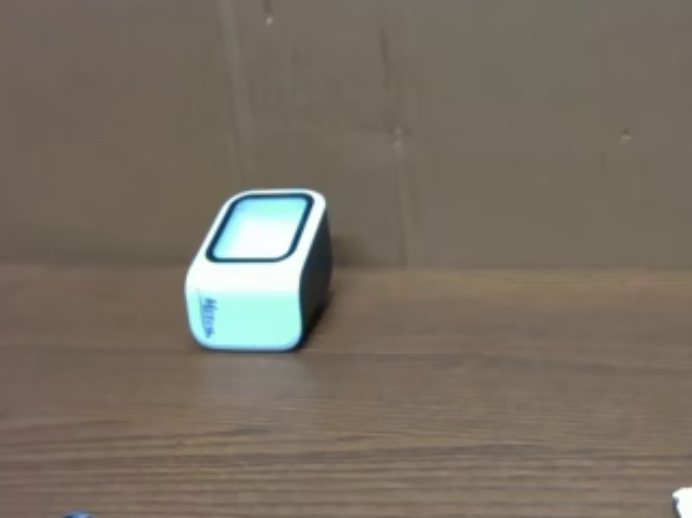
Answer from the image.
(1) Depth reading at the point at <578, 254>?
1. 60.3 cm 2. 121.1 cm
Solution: 1
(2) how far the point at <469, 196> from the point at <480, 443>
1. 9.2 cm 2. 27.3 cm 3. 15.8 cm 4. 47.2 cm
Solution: 2
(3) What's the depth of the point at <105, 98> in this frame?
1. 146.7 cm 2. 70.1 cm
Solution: 2
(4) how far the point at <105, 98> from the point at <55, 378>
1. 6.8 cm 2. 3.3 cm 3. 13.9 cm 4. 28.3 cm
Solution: 4
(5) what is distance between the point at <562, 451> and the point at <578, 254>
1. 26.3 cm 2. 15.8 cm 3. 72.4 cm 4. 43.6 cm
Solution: 1
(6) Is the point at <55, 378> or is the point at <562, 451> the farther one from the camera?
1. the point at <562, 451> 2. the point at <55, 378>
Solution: 2
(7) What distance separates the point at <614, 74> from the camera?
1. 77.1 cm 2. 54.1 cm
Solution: 2
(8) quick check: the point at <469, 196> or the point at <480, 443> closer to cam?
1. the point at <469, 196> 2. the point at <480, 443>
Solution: 2
